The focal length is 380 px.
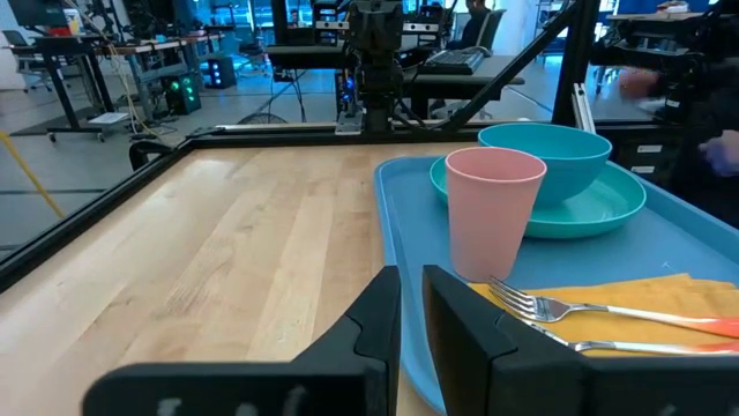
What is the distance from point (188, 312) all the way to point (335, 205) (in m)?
0.237

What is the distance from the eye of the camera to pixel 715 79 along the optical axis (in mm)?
720

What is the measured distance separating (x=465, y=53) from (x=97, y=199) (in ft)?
3.874

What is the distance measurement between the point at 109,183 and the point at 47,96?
3.238m

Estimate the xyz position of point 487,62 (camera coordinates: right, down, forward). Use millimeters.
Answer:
(388, -501, 1251)

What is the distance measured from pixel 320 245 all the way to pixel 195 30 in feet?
17.535

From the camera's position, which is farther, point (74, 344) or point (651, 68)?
point (651, 68)

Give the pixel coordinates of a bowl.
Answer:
[543, 156]

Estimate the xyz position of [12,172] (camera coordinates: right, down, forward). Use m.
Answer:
(-3.076, -0.337, 3.159)

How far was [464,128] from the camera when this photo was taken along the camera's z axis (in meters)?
0.777

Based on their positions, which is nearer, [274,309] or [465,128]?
[274,309]

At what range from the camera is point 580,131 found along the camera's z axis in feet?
1.580

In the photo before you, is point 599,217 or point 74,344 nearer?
point 74,344

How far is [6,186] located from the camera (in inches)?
114.77

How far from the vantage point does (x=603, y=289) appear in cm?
32.9

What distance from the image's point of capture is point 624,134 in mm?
761

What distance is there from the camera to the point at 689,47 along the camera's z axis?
2.380 feet

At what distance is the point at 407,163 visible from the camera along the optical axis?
1.984ft
